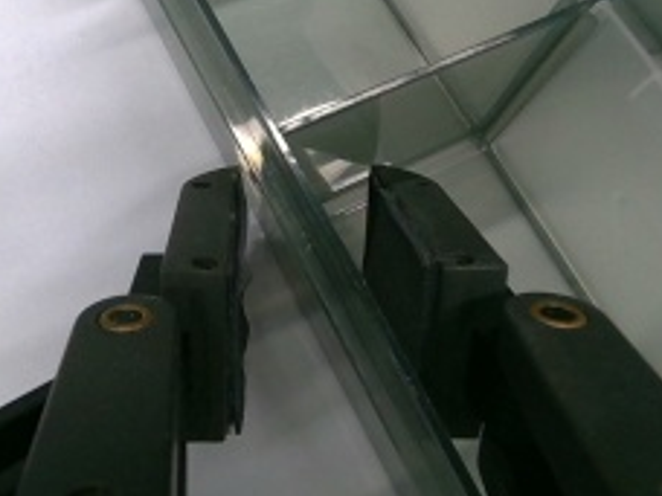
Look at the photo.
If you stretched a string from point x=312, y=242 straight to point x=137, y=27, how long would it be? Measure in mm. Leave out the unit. 78
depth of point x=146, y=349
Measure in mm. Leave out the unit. 60
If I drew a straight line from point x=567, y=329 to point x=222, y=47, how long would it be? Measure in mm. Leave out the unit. 47
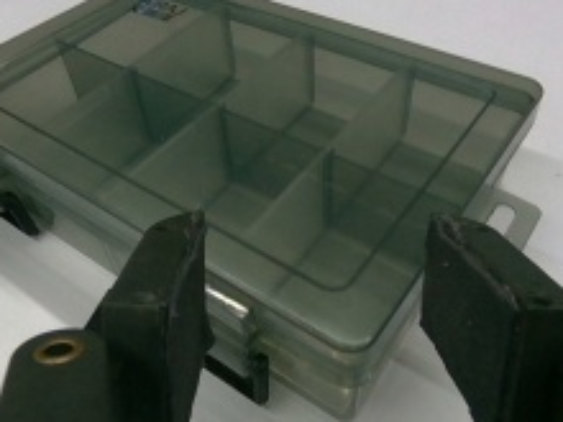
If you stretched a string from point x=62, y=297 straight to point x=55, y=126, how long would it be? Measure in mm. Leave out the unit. 65
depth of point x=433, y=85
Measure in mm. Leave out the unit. 221
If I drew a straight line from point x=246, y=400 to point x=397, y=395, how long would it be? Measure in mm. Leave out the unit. 47
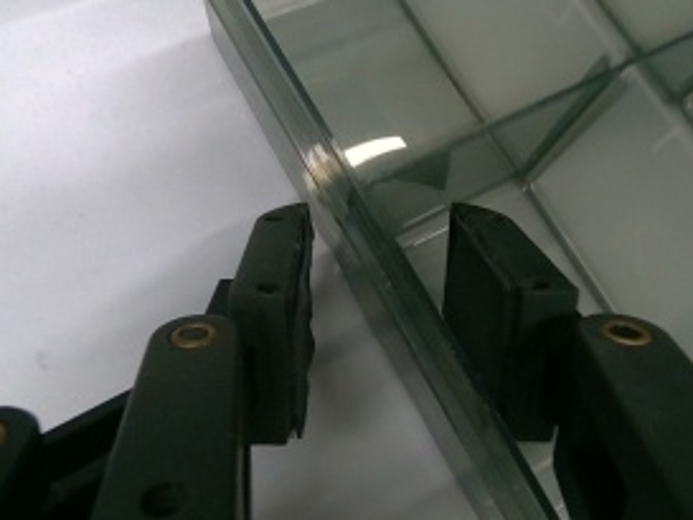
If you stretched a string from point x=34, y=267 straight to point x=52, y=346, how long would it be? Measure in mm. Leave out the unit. 16
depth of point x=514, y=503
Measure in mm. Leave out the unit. 62
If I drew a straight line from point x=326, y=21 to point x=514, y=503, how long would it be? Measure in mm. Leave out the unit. 112
